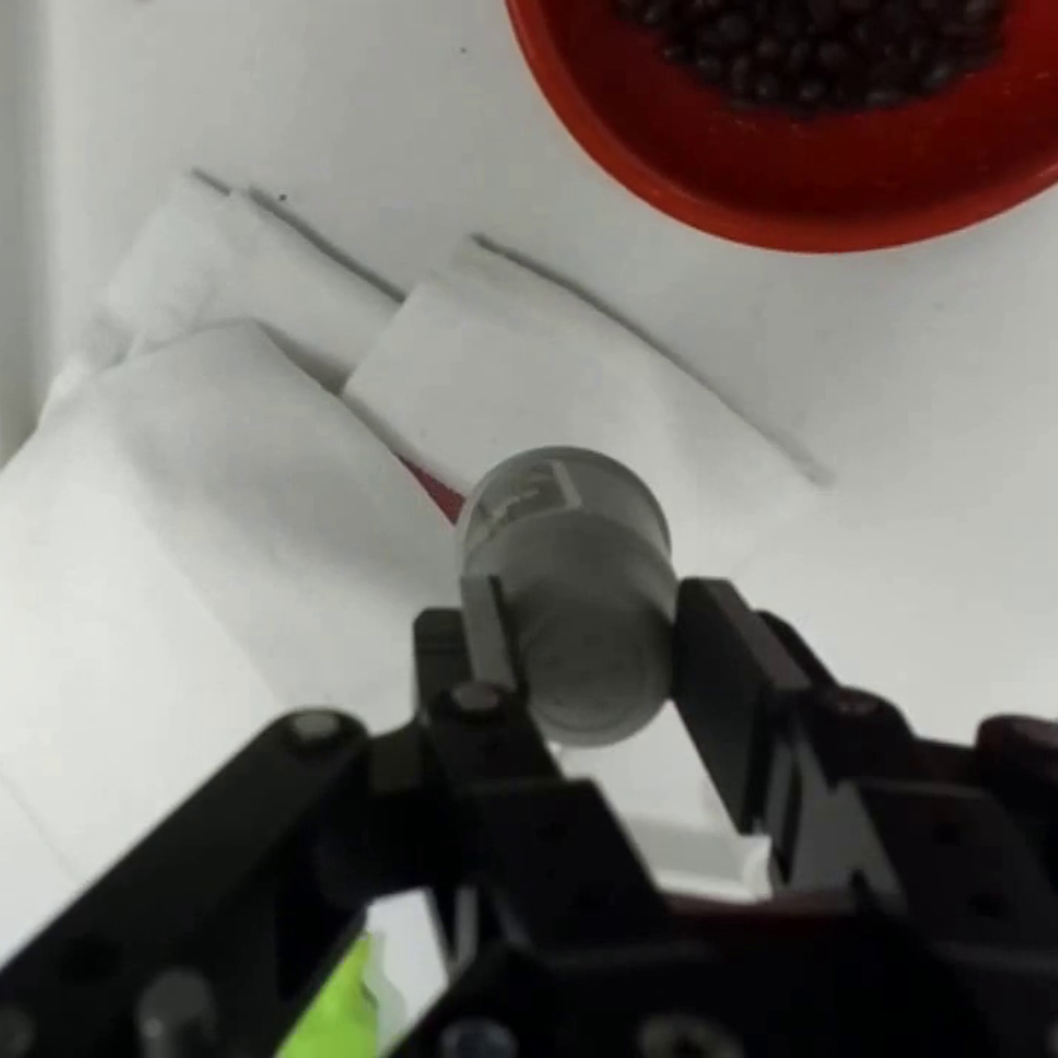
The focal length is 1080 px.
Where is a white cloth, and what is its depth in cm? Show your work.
Position in the image: (504, 372)
Opposite edges: (399, 312), (747, 552)
Apparent size = sqrt((747 - 399)**2 + (552 - 312)**2) = 423 px
Physical size ~ 13.6 cm
Distance from the camera = focal length * physical size / apparent size = 1080 * 13.6 / 423 = 34.7 cm
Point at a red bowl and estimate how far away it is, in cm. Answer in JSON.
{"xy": [857, 181], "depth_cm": 26.9}
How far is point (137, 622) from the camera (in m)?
0.333
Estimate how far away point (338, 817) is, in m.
0.111
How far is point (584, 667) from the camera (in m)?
0.161
